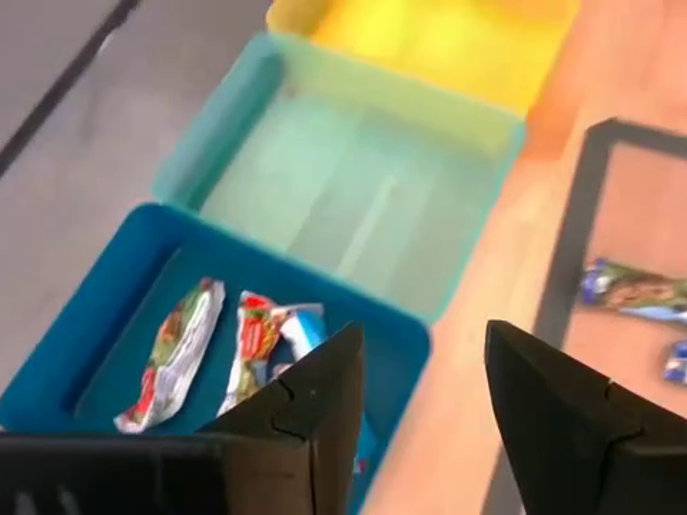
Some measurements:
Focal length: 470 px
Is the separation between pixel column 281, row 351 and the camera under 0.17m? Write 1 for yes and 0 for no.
0
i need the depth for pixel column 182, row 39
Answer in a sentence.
Pixel column 182, row 39 sits about 1.72m away.
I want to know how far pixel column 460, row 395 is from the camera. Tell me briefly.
Roughly 0.35m.
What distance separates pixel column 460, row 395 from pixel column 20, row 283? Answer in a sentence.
I get 1.50m.
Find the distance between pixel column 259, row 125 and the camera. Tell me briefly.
About 0.46m.
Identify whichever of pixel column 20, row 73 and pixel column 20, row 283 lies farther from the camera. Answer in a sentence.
That's pixel column 20, row 73.
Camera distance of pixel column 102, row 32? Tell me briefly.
Around 1.78m.
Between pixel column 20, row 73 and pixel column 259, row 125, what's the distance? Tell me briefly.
Roughly 1.77m in a straight line.
